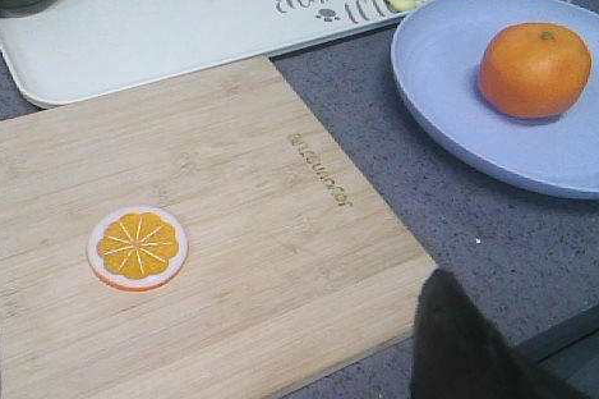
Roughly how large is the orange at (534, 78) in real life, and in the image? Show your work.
Real span: about 6.5 cm
Opposite edges: (532, 117), (539, 24)
Span in the image = sqrt((539 - 532)^2 + (117 - 24)^2) = 93 px
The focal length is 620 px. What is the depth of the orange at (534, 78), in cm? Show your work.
Depth = focal length * real span / span in the image = 620 * 6.5 / 93 = 43.3 cm
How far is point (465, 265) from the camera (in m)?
0.383
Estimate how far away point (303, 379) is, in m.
0.324
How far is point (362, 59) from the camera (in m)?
0.510
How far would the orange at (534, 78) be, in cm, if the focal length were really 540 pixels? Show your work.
Depth = focal length * real span / span in the image = 540 * 6.5 / 93 = 37.7 cm
